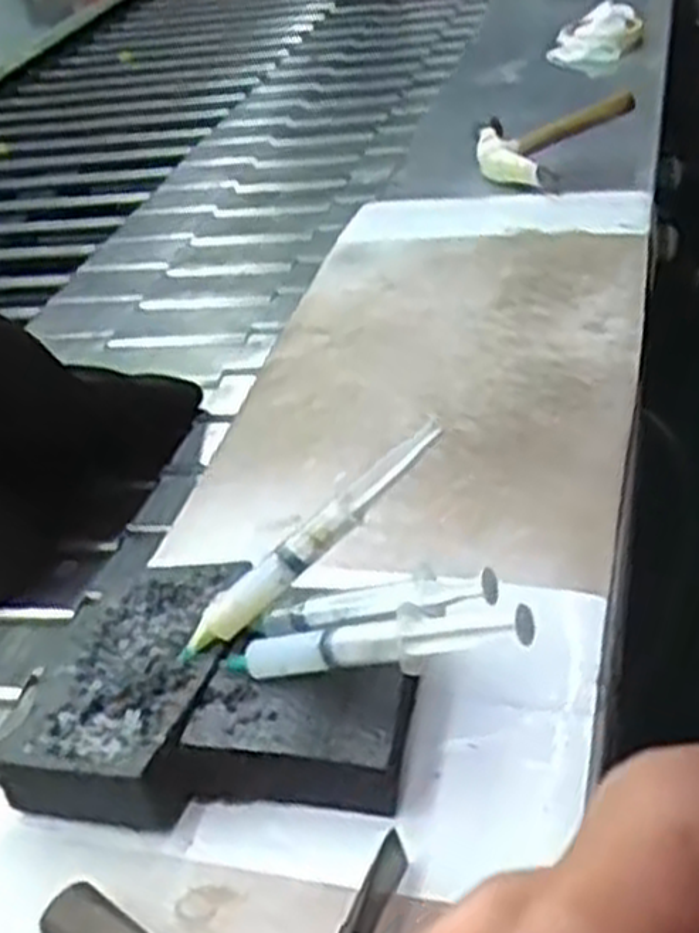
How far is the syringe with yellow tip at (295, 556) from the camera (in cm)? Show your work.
Endpoints: (181, 655), (441, 431)
True size ~ 15.1 cm
Apparent size = sqrt((441 - 181)**2 + (655 - 431)**2) = 343 px
Focal length ~ 1140 px
Depth = focal length * true size / apparent size = 1140 * 15.1 / 343 = 50.2 cm
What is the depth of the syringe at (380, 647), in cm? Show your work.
Endpoints: (229, 667), (532, 614)
True size ~ 12.5 cm
Apparent size = sqrt((532 - 229)**2 + (667 - 614)**2) = 308 px
Depth = focal length * true size / apparent size = 1140 * 12.5 / 308 = 46.3 cm
